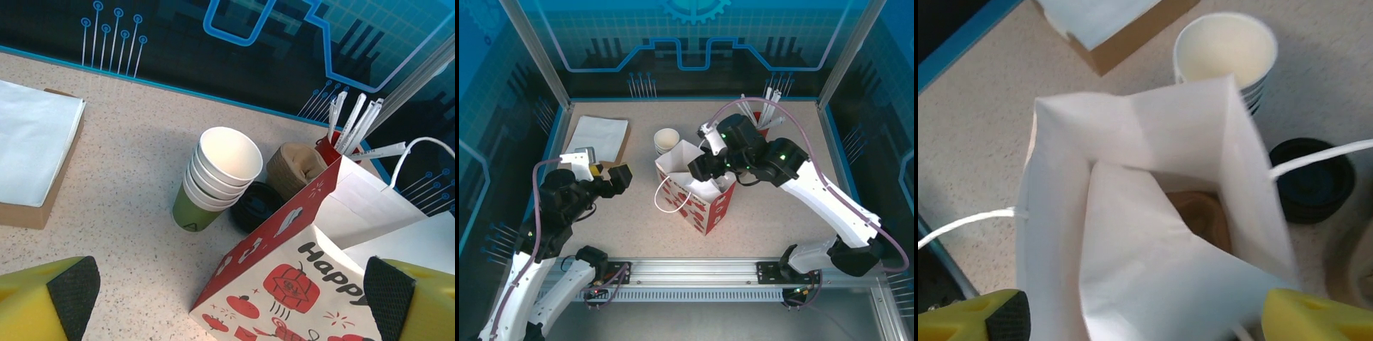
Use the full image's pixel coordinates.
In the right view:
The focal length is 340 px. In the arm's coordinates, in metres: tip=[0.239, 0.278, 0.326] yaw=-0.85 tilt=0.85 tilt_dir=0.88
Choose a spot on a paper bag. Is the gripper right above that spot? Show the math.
Paper bag: pixel (1121, 126)
Spot straight below the gripper: (1190, 310)
Error right in the image ≈ -0.031 m
Error up in the image ≈ 0.115 m
Image right, in the arm's axes = (cos(yaw), sin(yaw)) = (cos(-0.85), sin(-0.85)) = (0.660, -0.751)
Image up, in the arm's axes = (-sin(yaw), cos(yaw)) = (0.751, 0.660)
Move = error right * image right + error up * image up = -0.031 * (0.660, -0.751) + 0.115 * (0.751, 0.660) = (0.066, 0.099) m
Target = tip + move = (0.239, 0.278) + (0.066, 0.099) = (0.305, 0.377) m
Length of the move = sqrt(0.066^2 + 0.099^2) = 0.119 m
Lined up (within 0.02 m)? 0.119 >= 0.02, so no
